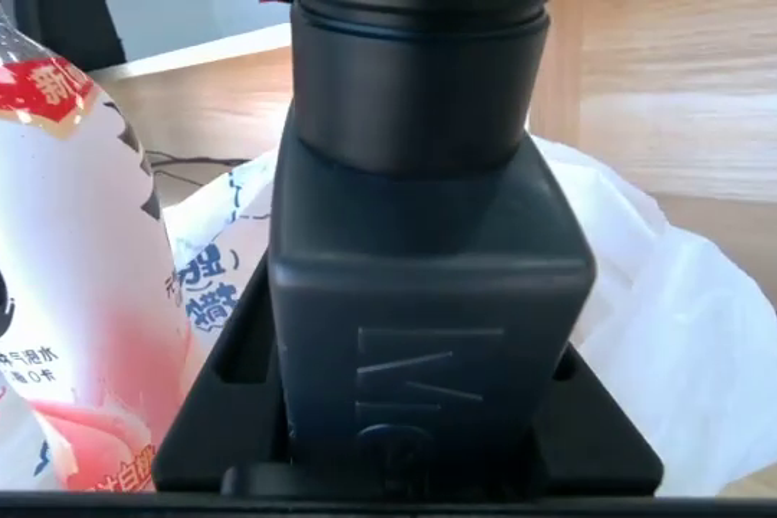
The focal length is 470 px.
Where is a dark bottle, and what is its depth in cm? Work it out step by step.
Location: (435, 266)
Edges: (271, 236), (583, 236)
Apparent span = 583 - 271 = 312 px
Actual span ≈ 3.7 cm
Distance from the camera = focal length × actual span / apparent span = 470 × 3.7 / 312 = 5.6 cm
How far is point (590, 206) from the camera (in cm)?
15.7
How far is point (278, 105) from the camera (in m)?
0.590
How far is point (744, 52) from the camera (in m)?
0.284
